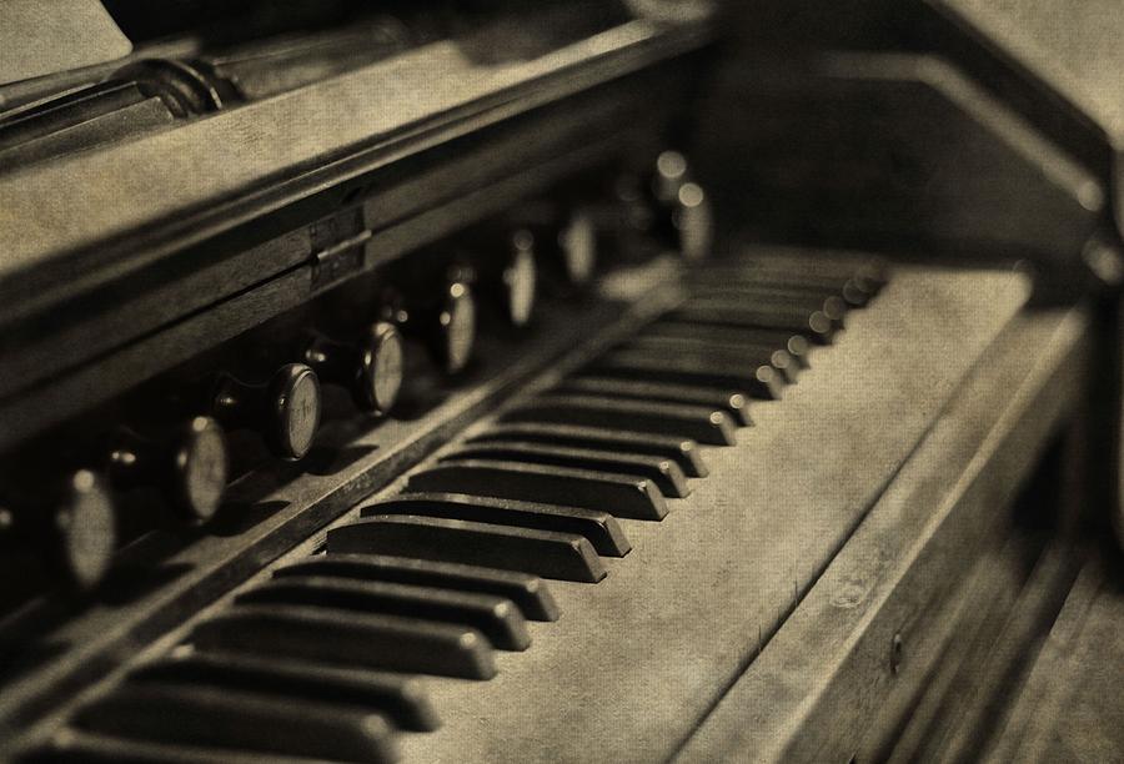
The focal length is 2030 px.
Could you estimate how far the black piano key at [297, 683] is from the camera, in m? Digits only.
0.484
